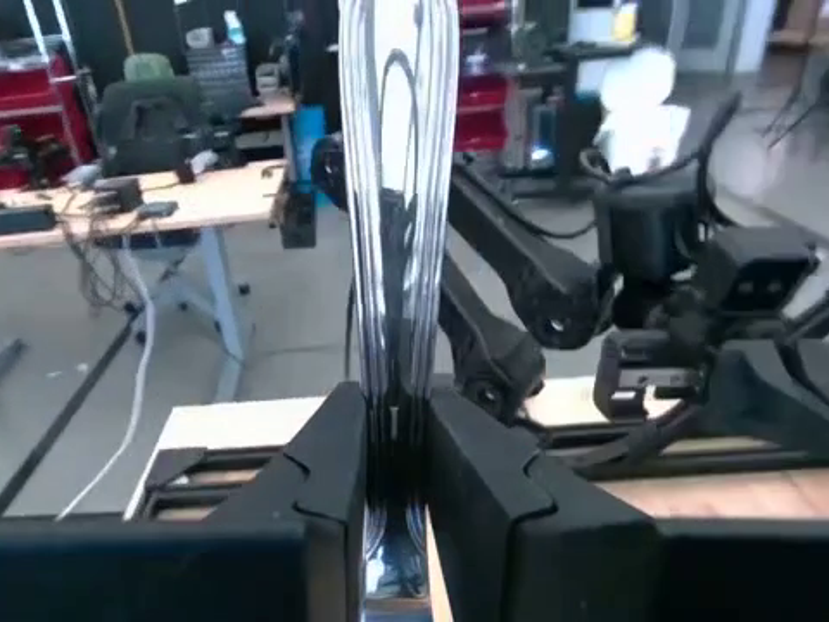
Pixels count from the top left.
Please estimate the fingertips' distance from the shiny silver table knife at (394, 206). I estimate 1.6 inches.
